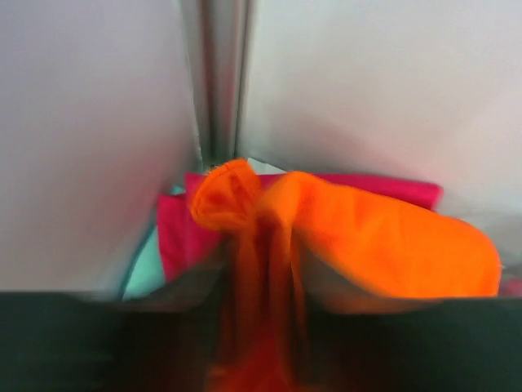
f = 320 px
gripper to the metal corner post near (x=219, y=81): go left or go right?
left
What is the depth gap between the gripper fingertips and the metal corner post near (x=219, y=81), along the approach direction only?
10.9 cm
